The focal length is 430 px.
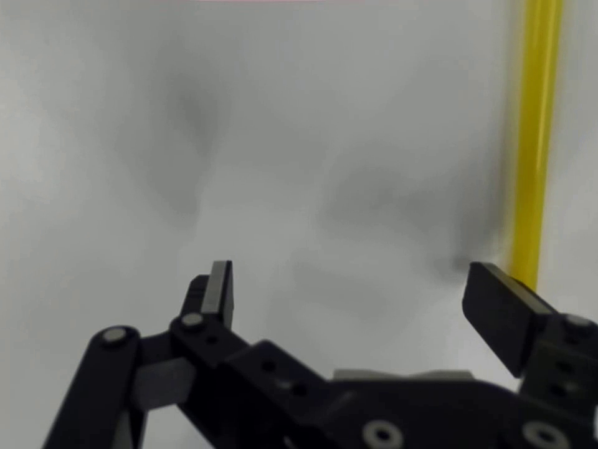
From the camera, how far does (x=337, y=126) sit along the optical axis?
145 mm

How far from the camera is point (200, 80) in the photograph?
145 millimetres

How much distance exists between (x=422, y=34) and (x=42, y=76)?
0.138 metres

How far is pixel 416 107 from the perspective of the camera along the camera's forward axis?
13.7 cm

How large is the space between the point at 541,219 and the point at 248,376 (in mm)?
115

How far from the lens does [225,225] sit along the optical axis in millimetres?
179

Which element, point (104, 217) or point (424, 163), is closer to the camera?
point (424, 163)

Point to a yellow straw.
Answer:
(536, 136)

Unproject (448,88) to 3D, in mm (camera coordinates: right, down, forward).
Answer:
(44, -41, 132)

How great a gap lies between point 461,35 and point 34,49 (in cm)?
14.7

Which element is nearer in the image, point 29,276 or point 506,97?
point 506,97

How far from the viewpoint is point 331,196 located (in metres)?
0.160

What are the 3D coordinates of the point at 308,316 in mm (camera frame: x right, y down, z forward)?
(4, 42, 198)

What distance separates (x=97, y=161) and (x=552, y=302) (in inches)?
7.37

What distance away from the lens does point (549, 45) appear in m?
0.121

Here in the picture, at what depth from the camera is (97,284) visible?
21.9cm

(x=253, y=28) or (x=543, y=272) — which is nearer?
(x=253, y=28)

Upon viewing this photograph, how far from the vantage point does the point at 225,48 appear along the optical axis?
138 millimetres
